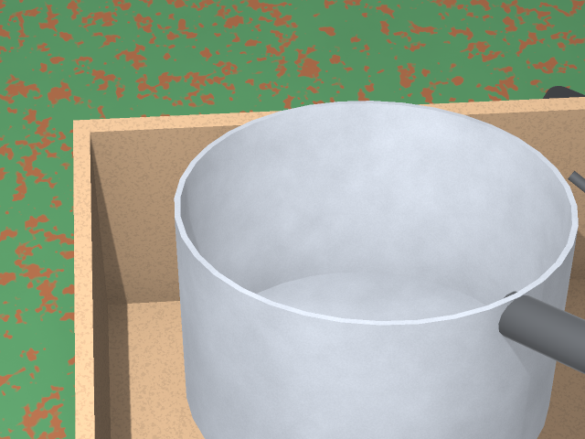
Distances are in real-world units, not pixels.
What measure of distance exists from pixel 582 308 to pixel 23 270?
1.175 ft

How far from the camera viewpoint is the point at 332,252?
3.139 ft

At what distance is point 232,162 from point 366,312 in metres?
0.120

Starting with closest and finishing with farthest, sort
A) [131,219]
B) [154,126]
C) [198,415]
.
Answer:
[198,415]
[154,126]
[131,219]

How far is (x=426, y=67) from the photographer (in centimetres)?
118.5

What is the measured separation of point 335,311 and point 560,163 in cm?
16.2

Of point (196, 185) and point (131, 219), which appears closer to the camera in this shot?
point (196, 185)

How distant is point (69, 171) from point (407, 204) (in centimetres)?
28.1

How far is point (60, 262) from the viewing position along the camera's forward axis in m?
1.071

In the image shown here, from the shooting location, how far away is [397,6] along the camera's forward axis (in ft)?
4.007

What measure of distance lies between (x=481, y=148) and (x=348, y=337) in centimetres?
18.9

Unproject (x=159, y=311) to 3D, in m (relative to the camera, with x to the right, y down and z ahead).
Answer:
(-0.084, 0.058, 1.047)

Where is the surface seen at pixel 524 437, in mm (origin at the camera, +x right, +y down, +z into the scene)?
(116, 109, 833)

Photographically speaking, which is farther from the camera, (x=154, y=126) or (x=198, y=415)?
(x=154, y=126)

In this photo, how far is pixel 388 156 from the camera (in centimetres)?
92.3

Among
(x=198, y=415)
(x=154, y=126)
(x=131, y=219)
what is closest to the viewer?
(x=198, y=415)

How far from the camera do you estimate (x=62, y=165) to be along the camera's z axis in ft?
3.676

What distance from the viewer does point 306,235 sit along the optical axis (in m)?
0.946

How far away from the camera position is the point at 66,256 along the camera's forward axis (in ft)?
3.526

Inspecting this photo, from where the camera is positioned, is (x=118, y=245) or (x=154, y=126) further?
(x=118, y=245)

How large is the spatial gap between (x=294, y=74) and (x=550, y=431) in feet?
1.075

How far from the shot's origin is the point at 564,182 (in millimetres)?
842

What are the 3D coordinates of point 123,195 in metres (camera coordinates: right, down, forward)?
(-0.098, -0.014, 0.963)
